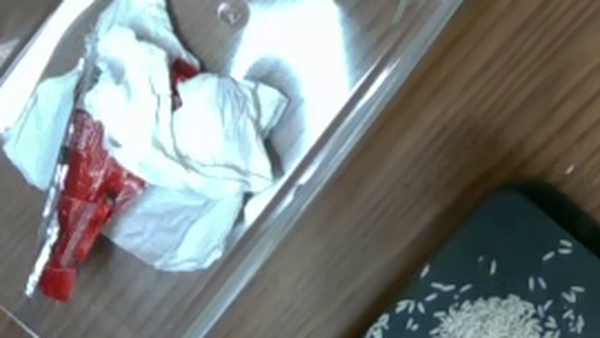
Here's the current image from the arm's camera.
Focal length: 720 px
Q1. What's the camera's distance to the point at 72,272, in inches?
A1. Around 14.2 in.

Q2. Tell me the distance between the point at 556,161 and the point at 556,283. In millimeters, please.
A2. Straight line: 63 mm.

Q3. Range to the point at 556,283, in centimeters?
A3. It's roughly 37.5 cm from the lens.

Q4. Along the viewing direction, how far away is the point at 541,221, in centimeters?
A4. 37.2 cm or so.

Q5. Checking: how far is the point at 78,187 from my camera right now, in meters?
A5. Its depth is about 0.363 m.

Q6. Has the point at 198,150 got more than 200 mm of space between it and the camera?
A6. Yes

